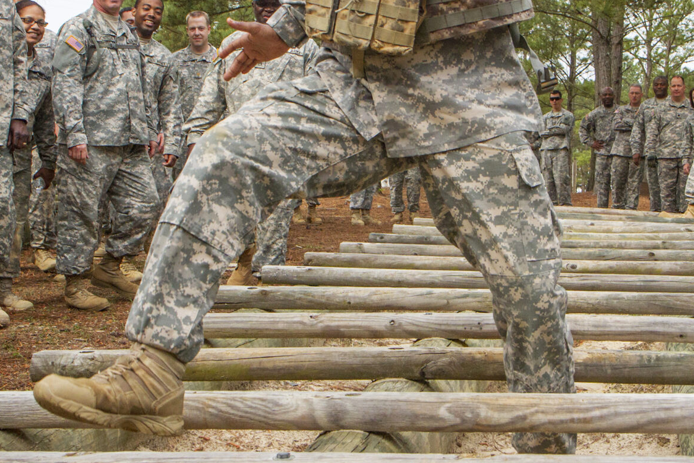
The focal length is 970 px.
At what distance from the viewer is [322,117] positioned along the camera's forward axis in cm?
265

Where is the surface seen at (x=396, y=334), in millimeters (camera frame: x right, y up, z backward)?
(211, -427, -4023)

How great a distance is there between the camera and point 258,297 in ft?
15.4

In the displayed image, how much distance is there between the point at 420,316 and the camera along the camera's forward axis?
4.04 metres

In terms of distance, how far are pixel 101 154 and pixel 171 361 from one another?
5172 millimetres

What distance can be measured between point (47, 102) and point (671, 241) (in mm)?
5019

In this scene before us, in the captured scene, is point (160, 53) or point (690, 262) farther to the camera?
point (160, 53)

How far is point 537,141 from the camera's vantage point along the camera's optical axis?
16970 mm

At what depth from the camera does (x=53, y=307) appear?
24.4ft

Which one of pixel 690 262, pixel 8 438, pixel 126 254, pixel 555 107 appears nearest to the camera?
pixel 8 438

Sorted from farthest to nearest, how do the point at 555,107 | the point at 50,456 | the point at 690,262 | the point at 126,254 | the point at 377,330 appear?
the point at 555,107
the point at 126,254
the point at 690,262
the point at 377,330
the point at 50,456

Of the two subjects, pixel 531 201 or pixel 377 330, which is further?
pixel 377 330

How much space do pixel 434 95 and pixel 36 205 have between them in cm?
827

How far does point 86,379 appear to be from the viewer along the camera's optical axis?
2.35m

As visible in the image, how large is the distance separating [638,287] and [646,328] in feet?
4.12

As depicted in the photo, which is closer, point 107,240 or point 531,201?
point 531,201

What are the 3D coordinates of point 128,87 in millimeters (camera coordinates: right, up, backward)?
(-1618, 1075, -7393)

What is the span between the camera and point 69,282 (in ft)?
24.3

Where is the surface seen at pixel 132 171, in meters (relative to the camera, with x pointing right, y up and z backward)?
(-1.63, 0.46, -7.60)

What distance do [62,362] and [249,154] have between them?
1.01 meters

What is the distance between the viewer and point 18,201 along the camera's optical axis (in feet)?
28.6

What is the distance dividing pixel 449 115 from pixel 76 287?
5.26 meters

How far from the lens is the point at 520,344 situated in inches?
110
